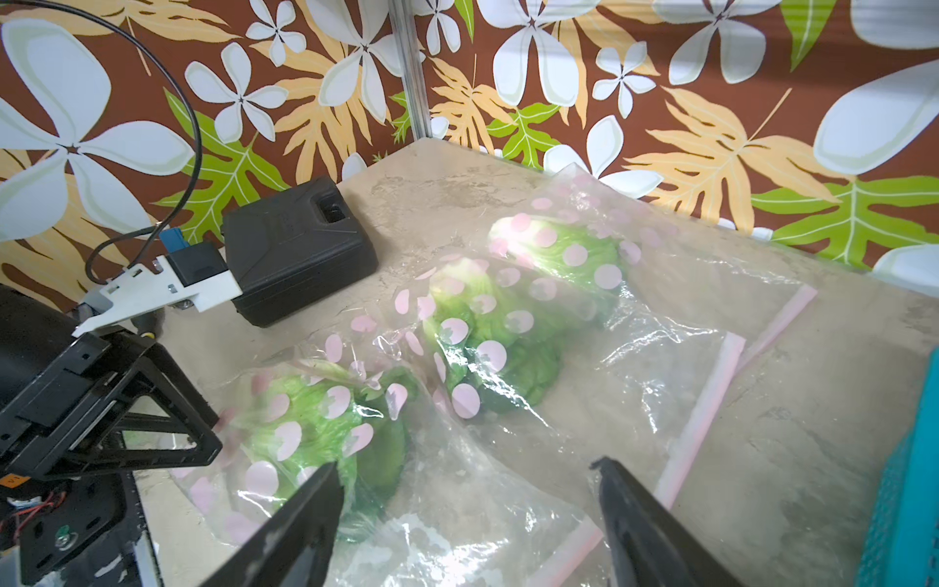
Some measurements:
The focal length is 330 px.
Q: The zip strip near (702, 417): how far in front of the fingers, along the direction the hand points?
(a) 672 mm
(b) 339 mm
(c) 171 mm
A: (c)
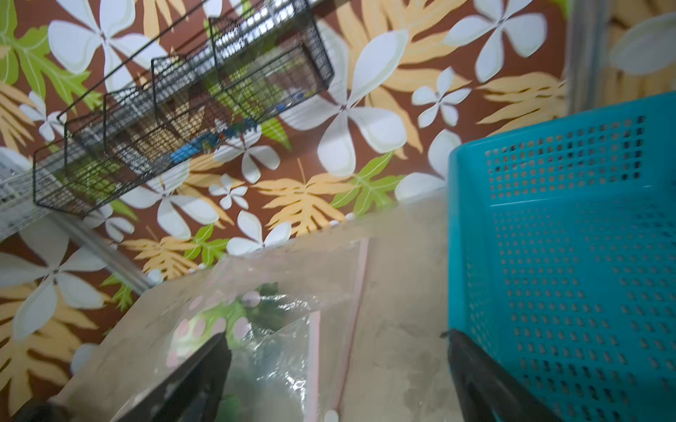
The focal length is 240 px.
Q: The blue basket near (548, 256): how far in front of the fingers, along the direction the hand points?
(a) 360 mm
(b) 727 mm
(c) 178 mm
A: (c)
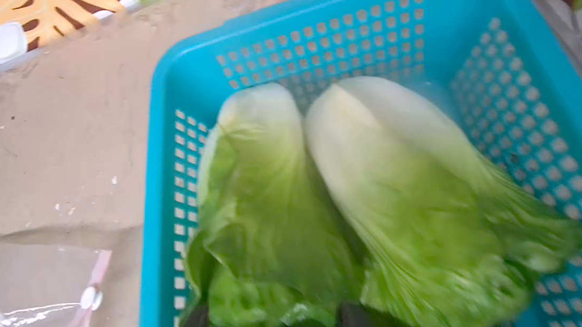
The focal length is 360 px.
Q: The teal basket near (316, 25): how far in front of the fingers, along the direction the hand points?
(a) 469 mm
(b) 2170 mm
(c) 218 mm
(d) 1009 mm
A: (c)
